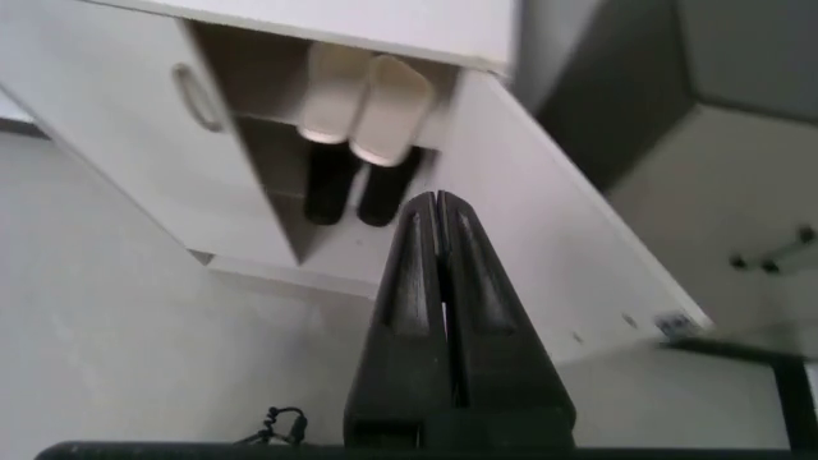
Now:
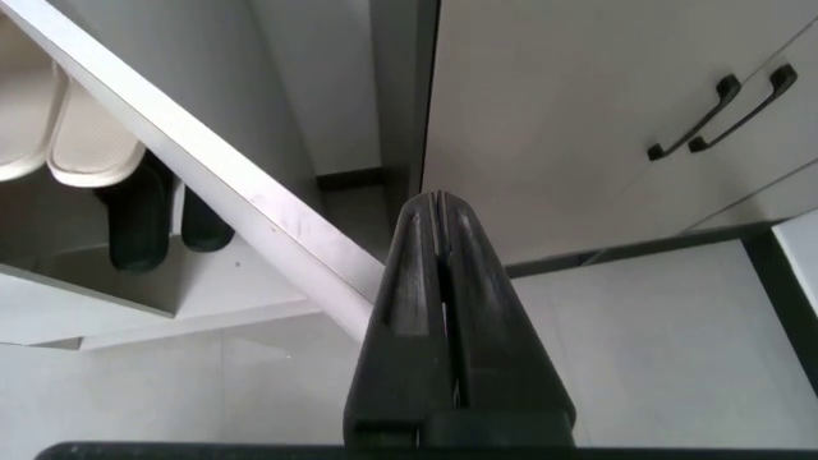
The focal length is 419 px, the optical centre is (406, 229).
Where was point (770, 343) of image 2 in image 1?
out of view
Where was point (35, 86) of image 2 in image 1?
[343, 86]
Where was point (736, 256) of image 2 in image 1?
[765, 381]
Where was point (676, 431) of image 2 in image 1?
out of view
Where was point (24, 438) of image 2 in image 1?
[154, 318]
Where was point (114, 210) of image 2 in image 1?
[316, 173]
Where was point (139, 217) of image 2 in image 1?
[333, 185]
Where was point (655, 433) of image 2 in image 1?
out of view
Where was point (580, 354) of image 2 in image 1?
[606, 413]
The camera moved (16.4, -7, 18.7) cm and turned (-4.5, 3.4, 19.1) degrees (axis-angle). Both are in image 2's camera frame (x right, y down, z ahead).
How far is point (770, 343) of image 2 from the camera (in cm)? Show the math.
Same point in image 1: out of view, so can't triangulate
Estimated depth ≈ 92.4 cm
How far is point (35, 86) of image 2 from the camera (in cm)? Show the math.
Same point in image 1: (343, 86)
Lens distortion: small
Without the rotation = (343, 86) rotated by (4.5, -3.4, -19.1) degrees = (265, 81)
Shift in x = 265 − 35 = 230 px
Pixels from centre = 265 − 406 = -141 px
Depth = (focal length × move right − pixels from centre × move ahead) ÷ shift = (419 × 16.4 − (-141) × 18.7) ÷ 230 = (6871.6 − (-2636.7)) ÷ 230 = 9508.3 ÷ 230 = 41.3 cm
